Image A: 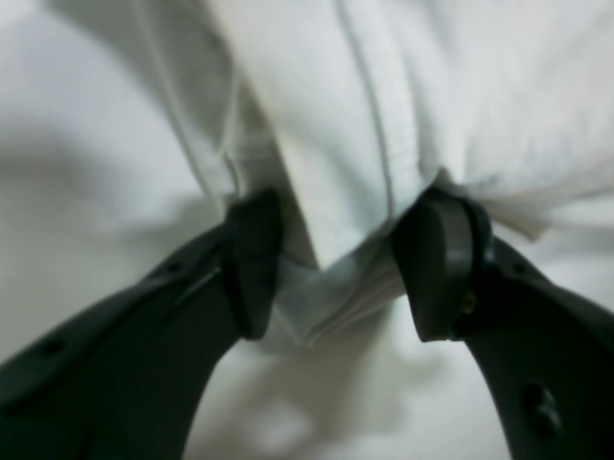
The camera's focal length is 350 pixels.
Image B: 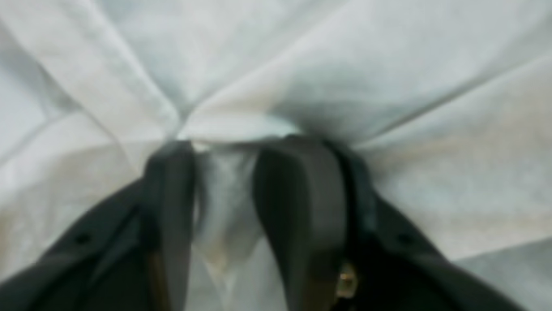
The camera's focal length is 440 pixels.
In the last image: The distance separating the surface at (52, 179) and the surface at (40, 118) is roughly 1.7 centimetres.
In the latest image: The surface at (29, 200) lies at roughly 12.3 centimetres from the camera.
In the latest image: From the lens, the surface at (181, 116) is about 10.6 centimetres away.
